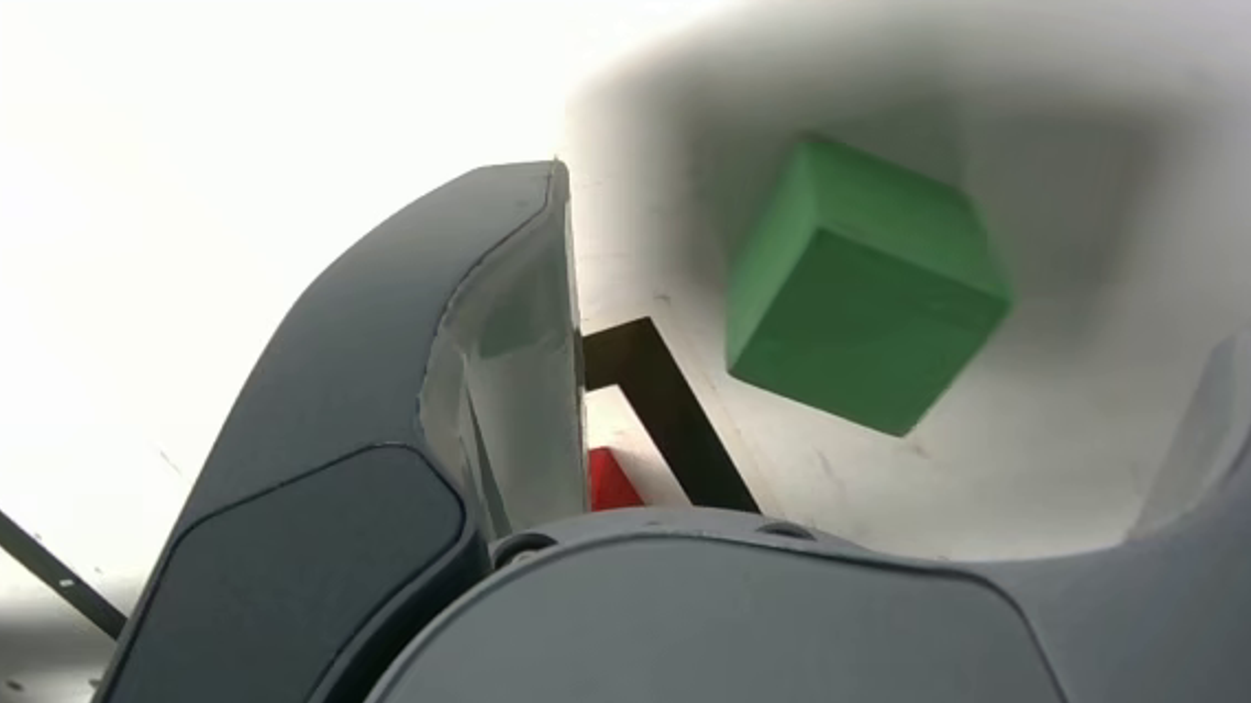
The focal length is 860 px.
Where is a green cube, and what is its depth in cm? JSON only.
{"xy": [869, 286], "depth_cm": 15.8}
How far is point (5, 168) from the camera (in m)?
0.23
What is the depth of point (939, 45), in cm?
17.1
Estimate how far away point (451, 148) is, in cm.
20.2
